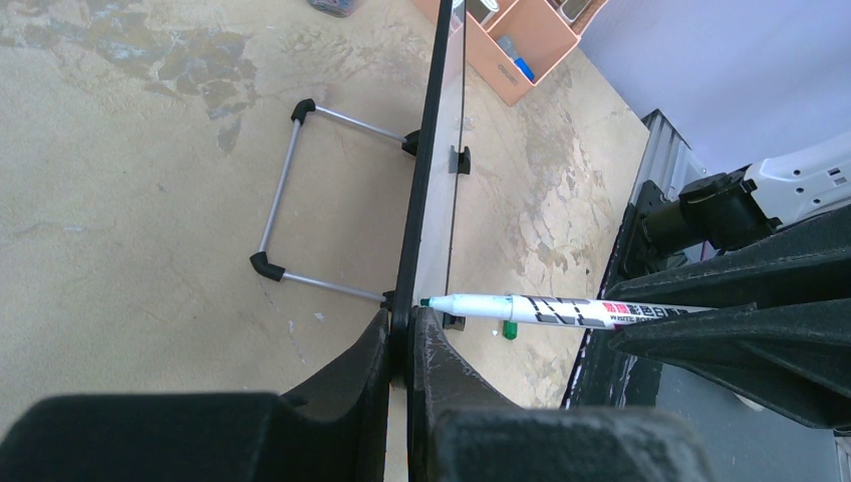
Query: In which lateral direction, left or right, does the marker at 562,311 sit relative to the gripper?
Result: right
